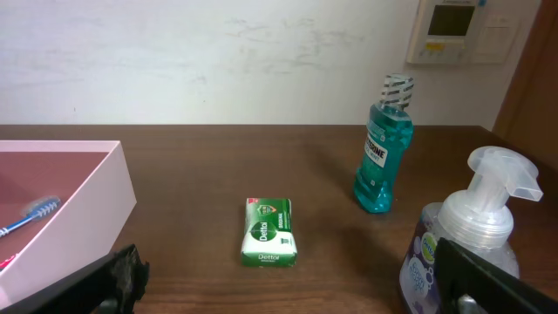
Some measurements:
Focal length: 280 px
Query: Teleop here, how wide is the green soap packet so I can set the jaws (centimeters)?
Result: My estimate is 4.9cm.
Query: What's the as-the-crow-flies distance from the green soap packet seen at (268,243) to the pump bottle seen at (469,219) (centimeters)?
Result: Looks like 17.7cm.
Query: What's the distance from my viewpoint to the teal mouthwash bottle seen at (390,125) (centimeters)?
Result: About 32.8cm.
